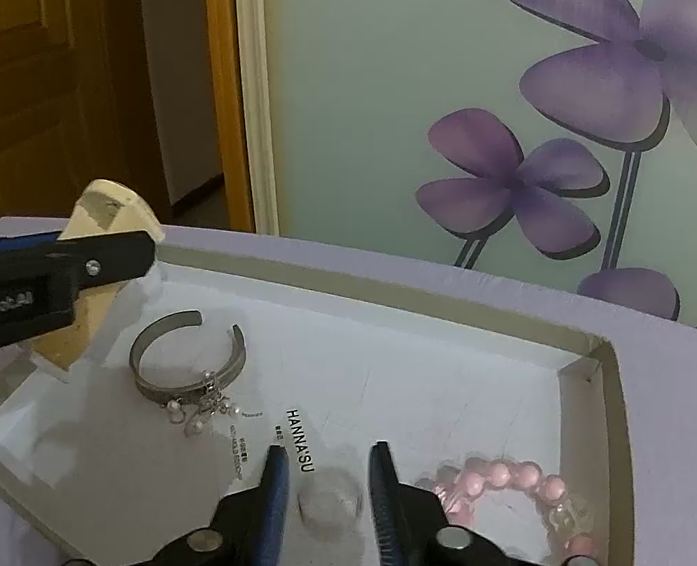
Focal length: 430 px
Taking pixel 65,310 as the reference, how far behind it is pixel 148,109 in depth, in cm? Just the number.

150.5

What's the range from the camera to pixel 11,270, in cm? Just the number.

7.4

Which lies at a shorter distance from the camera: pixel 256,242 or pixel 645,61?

pixel 256,242

